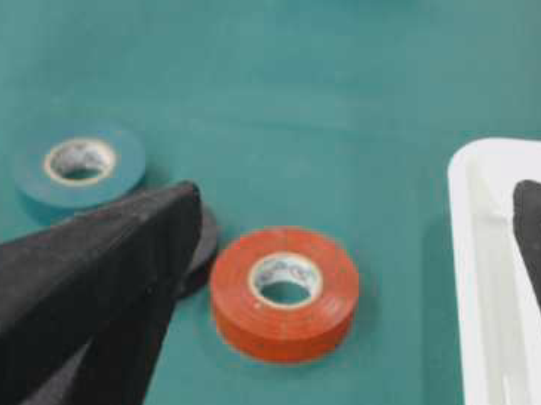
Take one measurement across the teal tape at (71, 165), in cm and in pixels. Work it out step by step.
Physical size ≈ 6.8 cm
Edge pixels: (14, 166), (145, 166)
Size in the image = 145 - 14 = 131 px
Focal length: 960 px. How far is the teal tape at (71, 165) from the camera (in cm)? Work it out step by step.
Depth = focal length * physical size / size in the image = 960 * 6.8 / 131 = 49.8 cm
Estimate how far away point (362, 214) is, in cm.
53.2
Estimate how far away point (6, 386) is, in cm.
8.9
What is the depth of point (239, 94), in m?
0.60
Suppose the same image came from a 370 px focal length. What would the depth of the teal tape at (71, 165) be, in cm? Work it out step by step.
Depth = focal length * physical size / size in the image = 370 * 6.8 / 131 = 19.2 cm
